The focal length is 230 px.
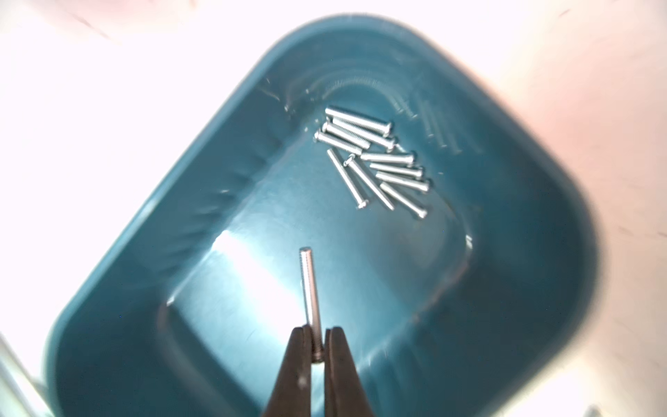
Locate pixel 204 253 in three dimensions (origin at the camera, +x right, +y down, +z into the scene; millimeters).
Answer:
(-87, 30, 168)

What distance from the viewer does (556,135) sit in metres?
0.148

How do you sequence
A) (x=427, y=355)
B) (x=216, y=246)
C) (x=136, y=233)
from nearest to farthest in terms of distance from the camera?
(x=136, y=233) → (x=427, y=355) → (x=216, y=246)

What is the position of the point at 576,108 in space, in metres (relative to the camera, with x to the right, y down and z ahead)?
(0.157, -0.059, 0.147)

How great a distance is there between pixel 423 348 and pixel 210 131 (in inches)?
6.63

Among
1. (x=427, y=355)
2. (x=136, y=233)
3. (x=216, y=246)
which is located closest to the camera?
(x=136, y=233)

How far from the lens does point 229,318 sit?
170 mm

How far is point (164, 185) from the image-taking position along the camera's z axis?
11.1cm

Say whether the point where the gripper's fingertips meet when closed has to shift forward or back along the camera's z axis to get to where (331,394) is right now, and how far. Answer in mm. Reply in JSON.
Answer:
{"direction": "back", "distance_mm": 31}

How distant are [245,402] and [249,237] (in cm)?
11.4

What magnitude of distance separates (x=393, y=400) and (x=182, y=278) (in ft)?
0.519

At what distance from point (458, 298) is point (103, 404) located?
21.6 centimetres

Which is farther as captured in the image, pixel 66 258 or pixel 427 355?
pixel 66 258

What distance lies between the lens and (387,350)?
0.160 m

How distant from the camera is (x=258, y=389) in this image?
0.560 ft

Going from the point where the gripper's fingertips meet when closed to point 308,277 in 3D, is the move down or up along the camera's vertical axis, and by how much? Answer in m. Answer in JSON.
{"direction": "up", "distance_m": 0.025}

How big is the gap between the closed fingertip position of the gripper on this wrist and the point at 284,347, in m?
0.090

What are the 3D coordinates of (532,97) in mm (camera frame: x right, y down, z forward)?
(132, -66, 149)

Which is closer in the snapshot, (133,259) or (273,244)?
(133,259)

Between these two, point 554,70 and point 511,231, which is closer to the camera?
point 511,231

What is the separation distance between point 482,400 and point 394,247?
81 millimetres

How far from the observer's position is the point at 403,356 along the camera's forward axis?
0.504 ft

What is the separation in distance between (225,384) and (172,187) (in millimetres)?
144

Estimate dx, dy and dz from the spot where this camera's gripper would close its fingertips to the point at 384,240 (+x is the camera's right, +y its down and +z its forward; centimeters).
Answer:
(3.9, -3.0, 6.4)

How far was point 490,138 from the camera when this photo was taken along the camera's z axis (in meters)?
0.102

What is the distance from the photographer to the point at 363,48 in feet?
0.354

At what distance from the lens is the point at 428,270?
0.514 feet
